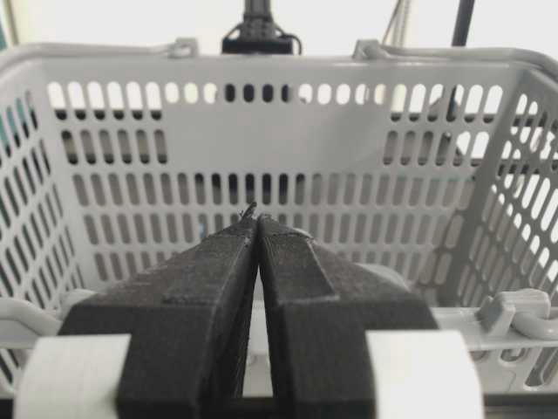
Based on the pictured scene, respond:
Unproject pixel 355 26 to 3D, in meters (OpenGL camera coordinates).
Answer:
(0.152, 0.314, -0.971)

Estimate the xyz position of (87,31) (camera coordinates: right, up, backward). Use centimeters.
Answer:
(-31.6, 30.3, -96.5)

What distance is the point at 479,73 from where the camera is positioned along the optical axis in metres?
0.396

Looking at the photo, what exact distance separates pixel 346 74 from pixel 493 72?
0.350ft

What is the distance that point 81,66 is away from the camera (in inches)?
14.98

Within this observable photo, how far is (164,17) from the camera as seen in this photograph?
951 mm

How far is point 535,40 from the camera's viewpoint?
103.2 centimetres

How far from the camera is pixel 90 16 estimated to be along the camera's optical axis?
3.120 ft

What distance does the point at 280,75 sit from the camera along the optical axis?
1.275 feet

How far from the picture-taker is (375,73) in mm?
390

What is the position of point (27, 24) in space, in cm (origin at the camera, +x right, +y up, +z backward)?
(-41.8, 31.5, -95.5)

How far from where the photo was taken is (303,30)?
3.186 ft

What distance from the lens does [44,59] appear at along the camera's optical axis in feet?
1.234
